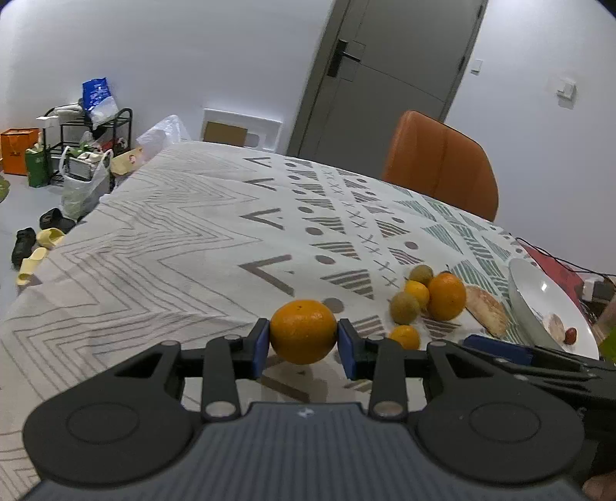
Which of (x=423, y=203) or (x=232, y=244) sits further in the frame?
(x=423, y=203)

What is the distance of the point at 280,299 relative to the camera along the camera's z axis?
0.681ft

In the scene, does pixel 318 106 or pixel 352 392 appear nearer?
pixel 352 392

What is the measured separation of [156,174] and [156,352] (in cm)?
28.7

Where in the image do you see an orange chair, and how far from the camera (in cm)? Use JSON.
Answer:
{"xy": [442, 162], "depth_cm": 77.7}

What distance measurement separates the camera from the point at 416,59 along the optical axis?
130.5cm

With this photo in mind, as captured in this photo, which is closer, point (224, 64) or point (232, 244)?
point (232, 244)

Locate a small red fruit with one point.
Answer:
(571,335)

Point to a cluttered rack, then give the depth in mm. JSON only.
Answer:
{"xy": [84, 139], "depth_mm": 1197}

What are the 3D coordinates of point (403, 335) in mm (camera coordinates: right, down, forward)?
(69, 55, 189)

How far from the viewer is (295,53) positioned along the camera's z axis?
1.28 metres

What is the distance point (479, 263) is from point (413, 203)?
0.15 m

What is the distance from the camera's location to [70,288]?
148 millimetres

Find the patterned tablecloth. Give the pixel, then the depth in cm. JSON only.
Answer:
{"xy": [173, 239], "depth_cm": 22.0}

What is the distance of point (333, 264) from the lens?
0.828 ft

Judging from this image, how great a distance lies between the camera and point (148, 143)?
126.4 cm

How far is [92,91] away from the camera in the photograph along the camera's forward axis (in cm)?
105.4

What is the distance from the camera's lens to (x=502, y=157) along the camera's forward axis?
3.538 ft

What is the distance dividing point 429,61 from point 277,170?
1595mm

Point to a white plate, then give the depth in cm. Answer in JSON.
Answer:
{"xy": [539, 297], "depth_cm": 33.2}

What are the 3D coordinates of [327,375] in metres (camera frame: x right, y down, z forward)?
(0.014, 0.074, 0.169)

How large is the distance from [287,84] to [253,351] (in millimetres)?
1629
